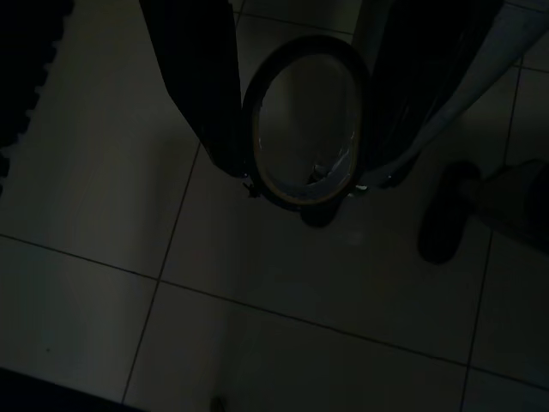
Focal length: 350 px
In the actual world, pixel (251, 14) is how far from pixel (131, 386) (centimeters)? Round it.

I'd say 74 centimeters.

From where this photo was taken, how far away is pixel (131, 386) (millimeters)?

625 millimeters or so.

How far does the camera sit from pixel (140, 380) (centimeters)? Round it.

63 centimeters or so.

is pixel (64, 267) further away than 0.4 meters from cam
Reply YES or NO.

YES.

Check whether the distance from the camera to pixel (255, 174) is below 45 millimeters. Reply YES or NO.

NO.

